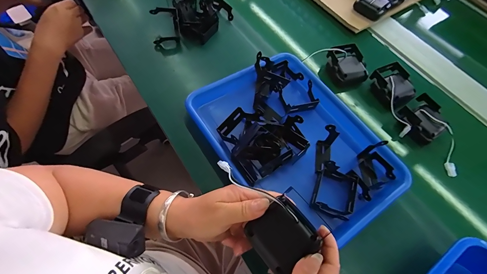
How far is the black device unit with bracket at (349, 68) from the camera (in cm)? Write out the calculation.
Edge pixels: (346, 44), (346, 87)
Real span ~ 9.1 cm
Apparent span = 87 - 44 = 43 px
Focal length ~ 250 px
Depth = focal length * real span / apparent span = 250 * 9.1 / 43 = 52.9 cm
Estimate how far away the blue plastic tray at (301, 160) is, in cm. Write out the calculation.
Edge pixels: (223, 78), (374, 218)
Real span ~ 34.5 cm
Apparent span = sqrt((374 - 223)**2 + (218 - 78)**2) = 206 px
Depth = focal length * real span / apparent span = 250 * 34.5 / 206 = 41.9 cm
